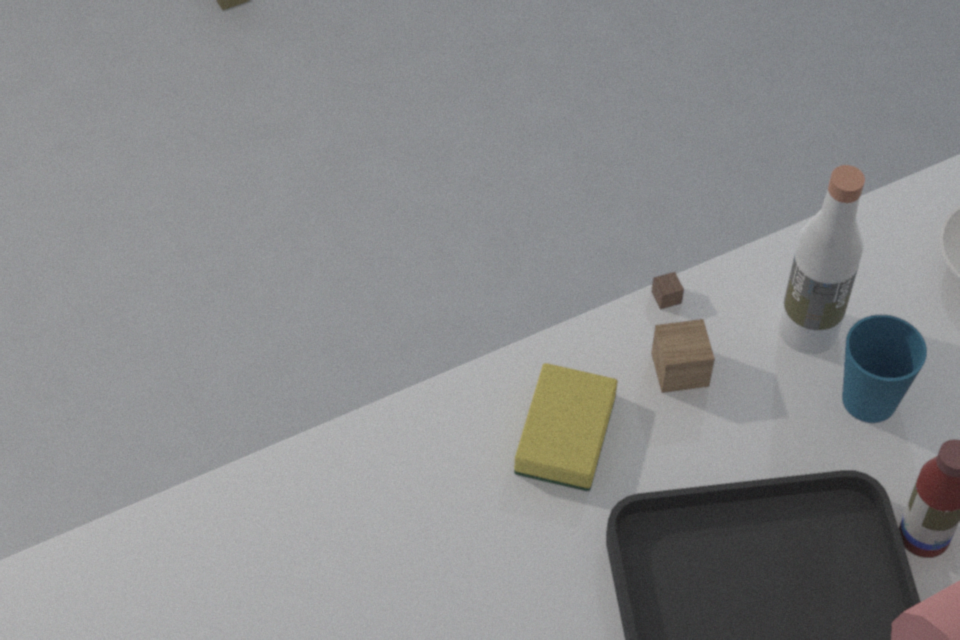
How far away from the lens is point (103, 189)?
287.6cm

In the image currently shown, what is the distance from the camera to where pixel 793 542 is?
5.835 feet

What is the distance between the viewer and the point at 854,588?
1752 millimetres

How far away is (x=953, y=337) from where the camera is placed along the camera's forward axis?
1918mm

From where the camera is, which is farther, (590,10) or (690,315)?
(590,10)

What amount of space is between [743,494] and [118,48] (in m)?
1.593

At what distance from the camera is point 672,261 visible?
2.814 m

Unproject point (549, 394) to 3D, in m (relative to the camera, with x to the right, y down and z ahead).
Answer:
(0.065, 0.070, 1.838)

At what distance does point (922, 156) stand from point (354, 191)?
2.792ft

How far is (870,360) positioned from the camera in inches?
73.45

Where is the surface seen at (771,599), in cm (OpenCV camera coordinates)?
(25.9, 24.9, 174.4)

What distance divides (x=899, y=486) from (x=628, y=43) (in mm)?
1385

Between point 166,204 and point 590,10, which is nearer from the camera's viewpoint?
point 166,204

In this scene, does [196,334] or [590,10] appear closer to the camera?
[196,334]

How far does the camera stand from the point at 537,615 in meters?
1.735

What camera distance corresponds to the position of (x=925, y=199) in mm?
2019

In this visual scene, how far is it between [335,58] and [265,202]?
302mm
